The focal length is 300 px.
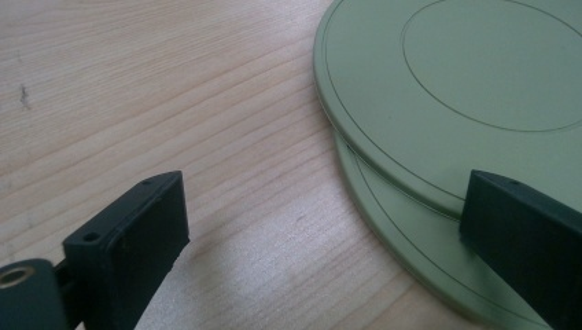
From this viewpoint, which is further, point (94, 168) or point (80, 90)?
point (80, 90)

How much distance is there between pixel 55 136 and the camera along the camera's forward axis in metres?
0.134

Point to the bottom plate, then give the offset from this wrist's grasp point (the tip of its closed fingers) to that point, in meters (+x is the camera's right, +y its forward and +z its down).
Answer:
[412, 241], offset (0.031, -0.013, 0.018)

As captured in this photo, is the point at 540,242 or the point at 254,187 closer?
the point at 540,242

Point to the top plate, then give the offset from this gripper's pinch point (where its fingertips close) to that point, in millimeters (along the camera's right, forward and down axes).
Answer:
(439, 88), offset (52, 9, -39)

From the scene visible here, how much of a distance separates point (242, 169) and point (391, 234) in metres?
0.064

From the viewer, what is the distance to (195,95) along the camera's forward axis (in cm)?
14.4

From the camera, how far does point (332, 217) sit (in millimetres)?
115

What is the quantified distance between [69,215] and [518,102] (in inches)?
7.26

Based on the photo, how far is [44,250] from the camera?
110 millimetres

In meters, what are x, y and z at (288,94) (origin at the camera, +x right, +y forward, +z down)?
(-0.001, 0.144, -0.034)

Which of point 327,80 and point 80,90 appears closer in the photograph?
point 327,80

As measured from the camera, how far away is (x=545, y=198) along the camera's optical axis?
2.76 inches

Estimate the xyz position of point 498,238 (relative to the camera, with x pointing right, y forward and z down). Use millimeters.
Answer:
(54, 77, 19)

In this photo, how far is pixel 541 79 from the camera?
129 mm

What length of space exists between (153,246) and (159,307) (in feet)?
0.145

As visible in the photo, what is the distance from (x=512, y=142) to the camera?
0.106 metres

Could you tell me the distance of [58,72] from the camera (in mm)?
153

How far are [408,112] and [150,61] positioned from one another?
0.131 meters
